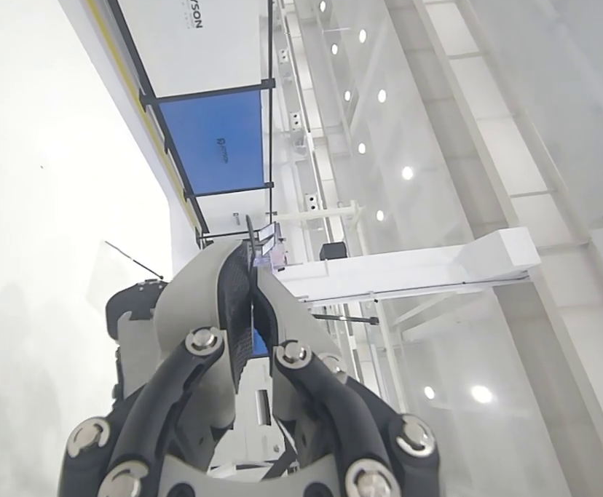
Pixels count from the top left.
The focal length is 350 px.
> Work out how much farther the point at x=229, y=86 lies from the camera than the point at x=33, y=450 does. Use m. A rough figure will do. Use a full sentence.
Taking the point at x=33, y=450 as the reference, the point at x=229, y=86 is farther away by 2.2 meters.
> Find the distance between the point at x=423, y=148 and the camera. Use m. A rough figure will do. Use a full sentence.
The range from the camera to the point at x=423, y=148 is 4.8 meters.
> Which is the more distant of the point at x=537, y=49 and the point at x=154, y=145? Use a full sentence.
Of the point at x=537, y=49 and the point at x=154, y=145, the one farther from the camera is the point at x=537, y=49.
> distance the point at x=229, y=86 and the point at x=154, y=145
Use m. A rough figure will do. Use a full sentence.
From the point at x=229, y=86 to the point at x=154, y=145 it is 0.8 meters.
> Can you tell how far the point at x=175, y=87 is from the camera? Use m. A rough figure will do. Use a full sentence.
From the lens, the point at x=175, y=87 is about 2.3 meters away.
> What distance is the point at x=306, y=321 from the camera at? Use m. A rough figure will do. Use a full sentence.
In camera coordinates, the point at x=306, y=321 has a depth of 0.1 meters.
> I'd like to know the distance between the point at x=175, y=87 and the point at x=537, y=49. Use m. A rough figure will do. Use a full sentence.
The estimated distance from the point at x=537, y=49 to the point at x=175, y=87 is 3.4 meters.
